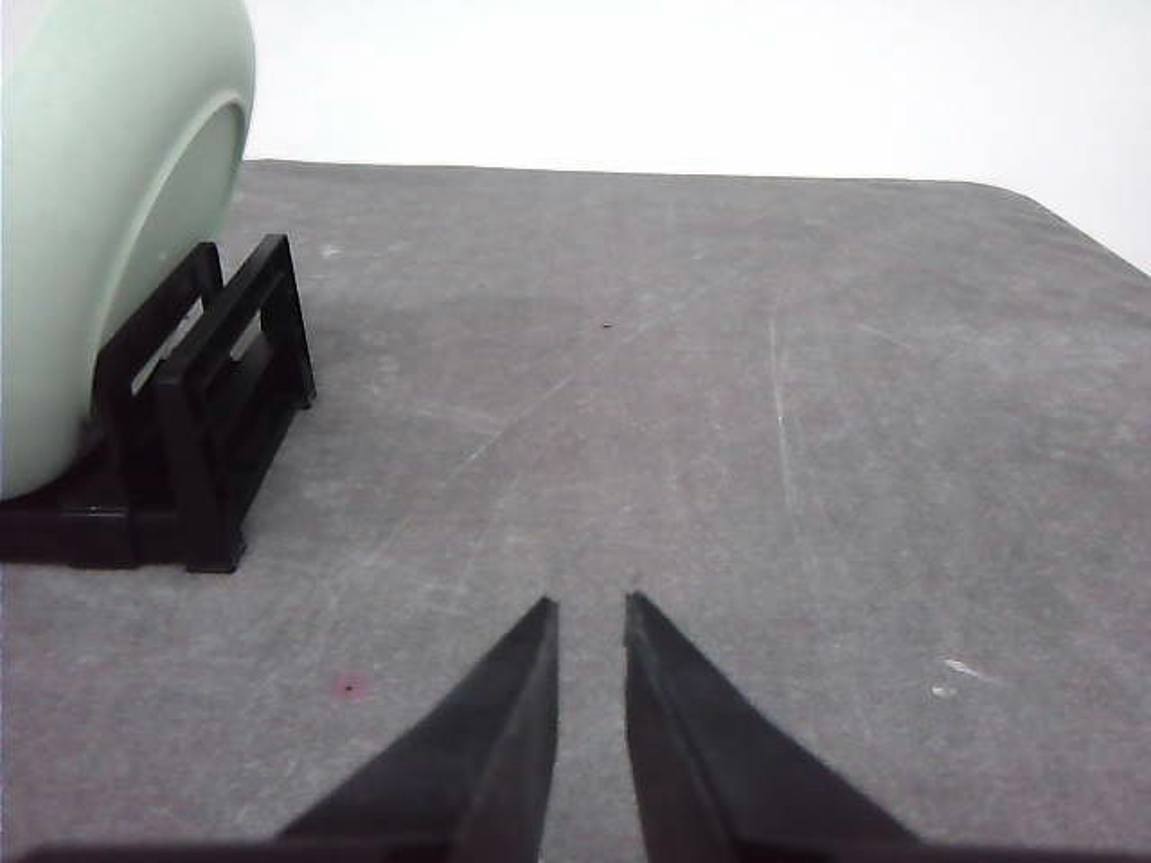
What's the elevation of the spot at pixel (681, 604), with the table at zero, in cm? 0.0
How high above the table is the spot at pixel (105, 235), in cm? 12.2
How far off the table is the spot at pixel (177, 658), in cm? 0.0
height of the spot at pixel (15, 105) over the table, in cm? 15.7
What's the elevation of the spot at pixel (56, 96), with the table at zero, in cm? 15.8
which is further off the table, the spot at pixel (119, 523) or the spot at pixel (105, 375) spot at pixel (105, 375)
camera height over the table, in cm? 20.5
